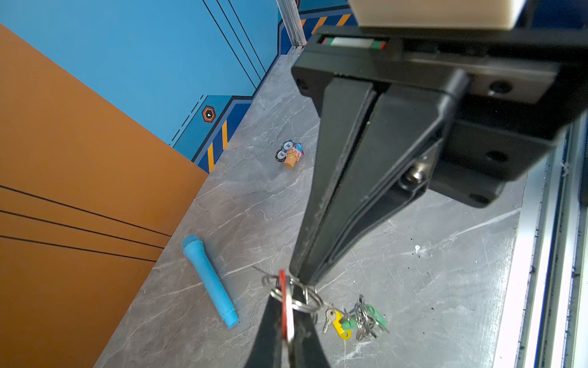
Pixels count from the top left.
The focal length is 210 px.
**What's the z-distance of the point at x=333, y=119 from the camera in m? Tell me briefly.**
Somewhere near 0.085 metres.

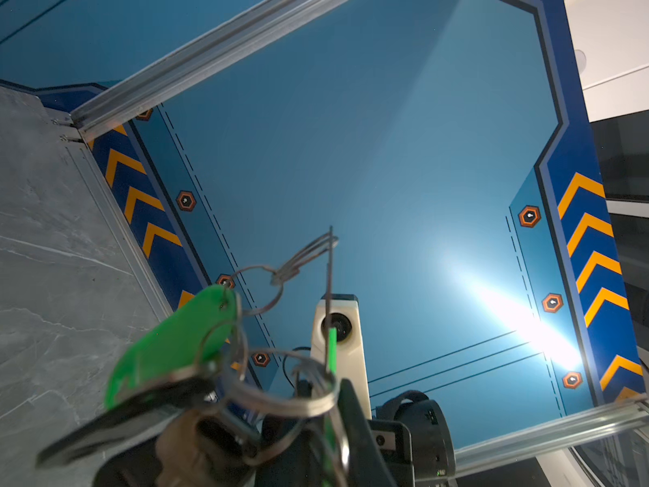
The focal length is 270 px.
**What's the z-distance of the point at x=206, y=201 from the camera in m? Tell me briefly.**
Somewhere near 0.613 metres.

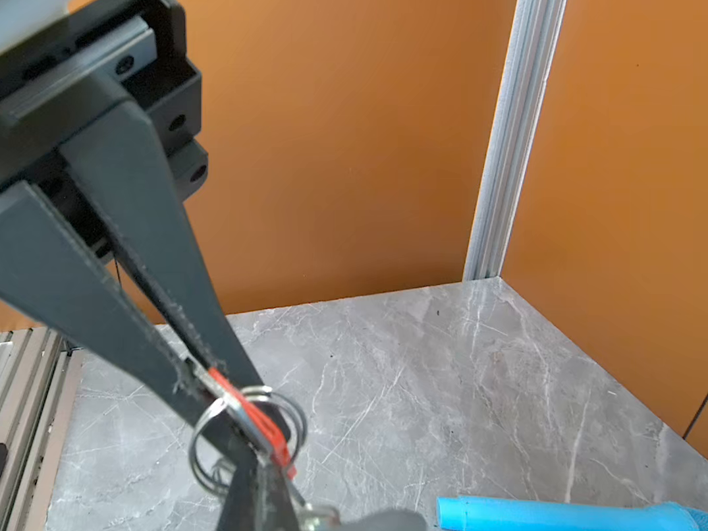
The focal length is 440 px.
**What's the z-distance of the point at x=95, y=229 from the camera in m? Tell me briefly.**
Somewhere near 0.089 metres.

